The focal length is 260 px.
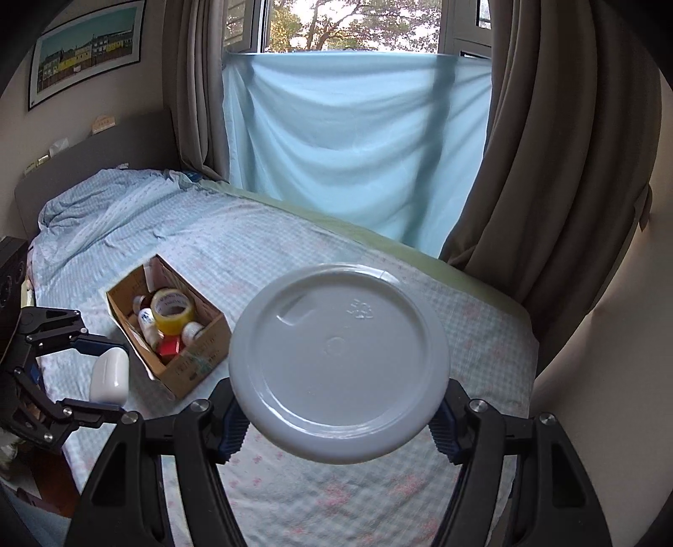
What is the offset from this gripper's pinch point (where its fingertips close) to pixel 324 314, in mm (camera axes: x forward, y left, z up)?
(-59, 4, 30)

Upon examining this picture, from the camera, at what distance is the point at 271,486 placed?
0.291 m

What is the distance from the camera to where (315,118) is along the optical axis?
0.859 meters

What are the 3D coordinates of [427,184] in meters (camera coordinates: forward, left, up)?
(0.791, -0.306, 0.355)

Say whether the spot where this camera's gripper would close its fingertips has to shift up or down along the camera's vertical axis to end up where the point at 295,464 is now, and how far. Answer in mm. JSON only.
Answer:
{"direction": "down", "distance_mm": 229}

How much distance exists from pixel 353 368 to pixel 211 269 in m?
0.659

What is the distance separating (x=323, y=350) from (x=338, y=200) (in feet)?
3.397

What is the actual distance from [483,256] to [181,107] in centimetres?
142.5

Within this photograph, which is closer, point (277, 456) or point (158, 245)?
point (277, 456)

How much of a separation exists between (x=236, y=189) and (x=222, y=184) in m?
0.127

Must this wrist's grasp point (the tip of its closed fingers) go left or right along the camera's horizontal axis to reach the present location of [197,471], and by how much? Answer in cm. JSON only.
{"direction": "left", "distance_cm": 3.3}

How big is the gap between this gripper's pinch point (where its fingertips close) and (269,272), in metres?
0.525

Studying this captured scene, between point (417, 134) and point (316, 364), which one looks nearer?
point (316, 364)

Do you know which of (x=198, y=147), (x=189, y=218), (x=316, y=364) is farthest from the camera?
(x=198, y=147)

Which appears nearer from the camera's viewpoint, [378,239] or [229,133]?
[378,239]

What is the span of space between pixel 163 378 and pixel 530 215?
81.1 centimetres

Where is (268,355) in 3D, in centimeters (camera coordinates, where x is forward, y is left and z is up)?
(6.3, 1.7, -1.7)

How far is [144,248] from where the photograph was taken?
68.5cm

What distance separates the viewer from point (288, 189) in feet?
3.741

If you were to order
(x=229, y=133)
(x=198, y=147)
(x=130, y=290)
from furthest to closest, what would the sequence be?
(x=229, y=133) → (x=198, y=147) → (x=130, y=290)

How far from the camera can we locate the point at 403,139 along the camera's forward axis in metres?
0.741

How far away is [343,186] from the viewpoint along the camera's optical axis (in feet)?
3.200

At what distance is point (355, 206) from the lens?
3.283ft

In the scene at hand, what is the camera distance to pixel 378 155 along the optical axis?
2.703 ft

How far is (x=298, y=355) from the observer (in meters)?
0.064

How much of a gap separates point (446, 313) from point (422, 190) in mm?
480

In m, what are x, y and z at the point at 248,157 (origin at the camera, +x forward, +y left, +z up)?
(1.174, 0.464, 0.686)
